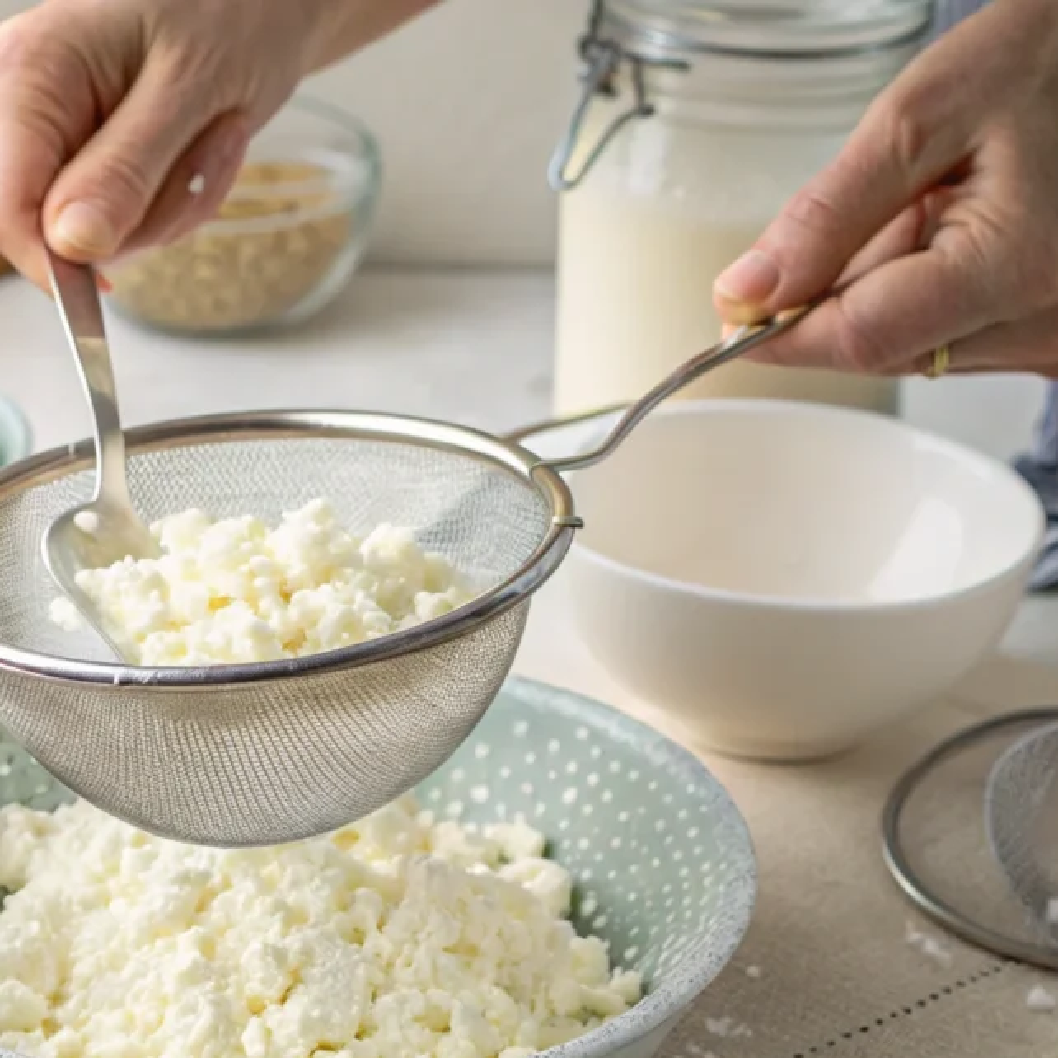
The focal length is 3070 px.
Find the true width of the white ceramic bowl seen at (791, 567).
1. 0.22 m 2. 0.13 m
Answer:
2. 0.13 m
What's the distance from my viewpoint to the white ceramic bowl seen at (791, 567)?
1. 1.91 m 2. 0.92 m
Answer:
2. 0.92 m
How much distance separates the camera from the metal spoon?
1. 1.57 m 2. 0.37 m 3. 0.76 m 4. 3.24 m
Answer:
3. 0.76 m
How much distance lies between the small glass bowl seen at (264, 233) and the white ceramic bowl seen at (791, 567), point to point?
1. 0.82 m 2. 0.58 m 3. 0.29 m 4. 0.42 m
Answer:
3. 0.29 m
